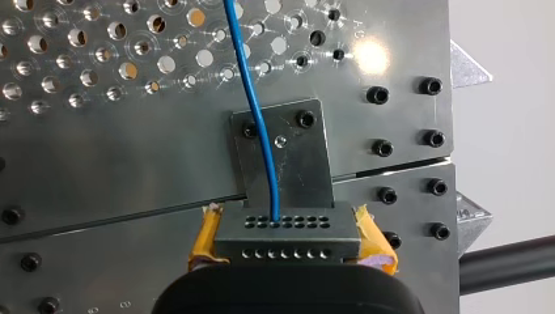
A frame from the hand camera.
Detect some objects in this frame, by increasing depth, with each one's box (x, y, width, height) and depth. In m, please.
black hex bolt: [327, 9, 13, 12], 0.205 m
black hex bolt: [332, 48, 14, 13], 0.211 m
black hex bolt: [242, 122, 16, 17], 0.213 m
black hex bolt: [296, 110, 21, 18], 0.214 m
black hex bolt: [367, 86, 22, 19], 0.218 m
black hex bolt: [419, 77, 23, 19], 0.219 m
black hex bolt: [1, 207, 24, 19], 0.220 m
black hex bolt: [424, 130, 22, 18], 0.227 m
black hex bolt: [372, 140, 22, 17], 0.227 m
black hex bolt: [20, 253, 22, 19], 0.228 m
black hex bolt: [378, 187, 20, 18], 0.236 m
black hex bolt: [427, 179, 21, 17], 0.237 m
black hex bolt: [429, 222, 21, 19], 0.243 m
black hex bolt: [384, 232, 18, 18], 0.245 m
black tube: [459, 237, 96, 59], 0.297 m

